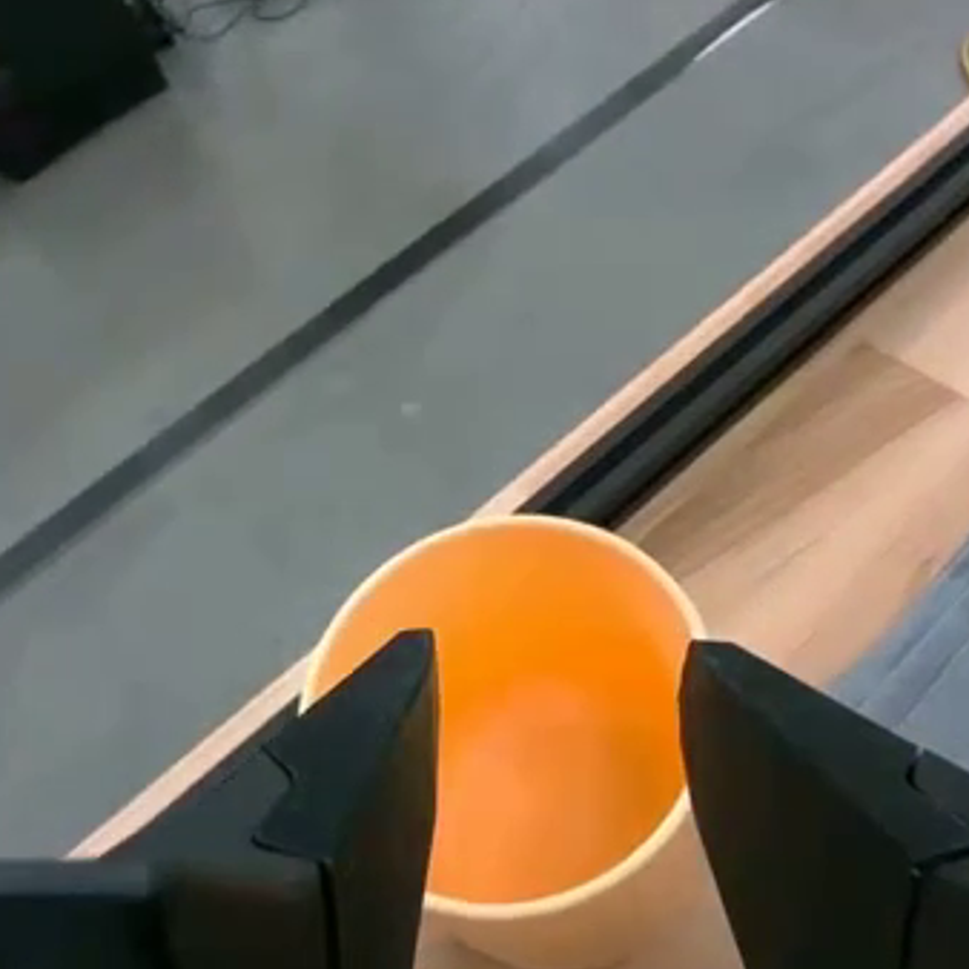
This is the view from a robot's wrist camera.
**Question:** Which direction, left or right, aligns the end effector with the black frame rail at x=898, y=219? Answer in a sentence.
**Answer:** To line up with the black frame rail at x=898, y=219, the gripper must shift right.

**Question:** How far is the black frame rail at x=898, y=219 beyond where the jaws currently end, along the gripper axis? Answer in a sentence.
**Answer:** Moving straight along its axis, the tool tip reaches the level of the black frame rail at x=898, y=219 after 28.6 cm.

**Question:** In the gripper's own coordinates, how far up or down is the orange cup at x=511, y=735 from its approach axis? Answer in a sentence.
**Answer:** For the arm to point straight at the orange cup at x=511, y=735, its up/down shift in the gripper frame is 10.2 cm down.

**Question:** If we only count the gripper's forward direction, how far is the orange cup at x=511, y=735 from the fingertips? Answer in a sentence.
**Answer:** The orange cup at x=511, y=735 lies ahead of the gripper tips, along the gripper axis, by 14.0 cm.

